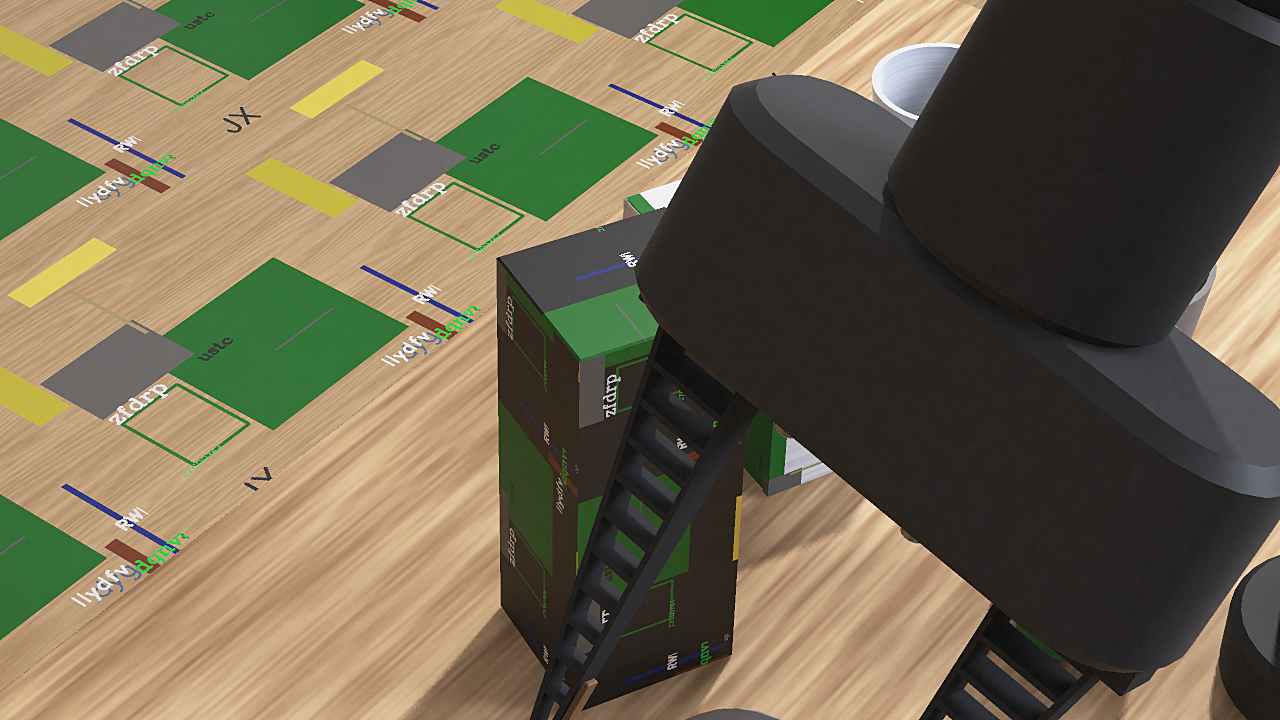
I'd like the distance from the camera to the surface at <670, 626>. 1095 millimeters
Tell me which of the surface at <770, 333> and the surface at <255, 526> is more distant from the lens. the surface at <255, 526>
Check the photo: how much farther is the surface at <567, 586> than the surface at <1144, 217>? 554 millimeters
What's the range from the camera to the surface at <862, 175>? 545 millimeters
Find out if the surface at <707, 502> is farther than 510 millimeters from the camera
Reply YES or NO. YES
